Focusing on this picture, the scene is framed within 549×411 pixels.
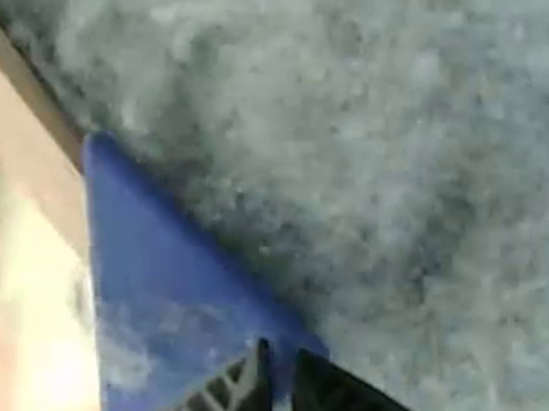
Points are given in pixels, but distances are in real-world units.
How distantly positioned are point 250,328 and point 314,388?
17 millimetres

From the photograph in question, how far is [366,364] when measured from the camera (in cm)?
13.6

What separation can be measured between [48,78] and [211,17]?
0.027 meters

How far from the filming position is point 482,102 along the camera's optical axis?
0.122 meters

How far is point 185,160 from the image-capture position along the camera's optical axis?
0.131 meters

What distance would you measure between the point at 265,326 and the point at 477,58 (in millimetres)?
52

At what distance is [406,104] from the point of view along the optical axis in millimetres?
124

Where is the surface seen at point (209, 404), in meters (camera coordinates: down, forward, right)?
(0.027, 0.109, -0.009)

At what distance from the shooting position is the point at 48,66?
5.16 inches

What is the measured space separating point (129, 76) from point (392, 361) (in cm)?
6.2

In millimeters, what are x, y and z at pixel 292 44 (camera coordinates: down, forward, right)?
(-24, 124, 3)

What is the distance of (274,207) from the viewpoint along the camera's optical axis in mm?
131

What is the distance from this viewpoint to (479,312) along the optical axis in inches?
5.12

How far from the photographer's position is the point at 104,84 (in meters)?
0.130

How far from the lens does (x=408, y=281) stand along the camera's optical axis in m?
0.131

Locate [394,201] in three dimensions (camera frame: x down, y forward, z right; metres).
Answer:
(-0.001, 0.128, 0.019)

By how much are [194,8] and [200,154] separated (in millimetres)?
22
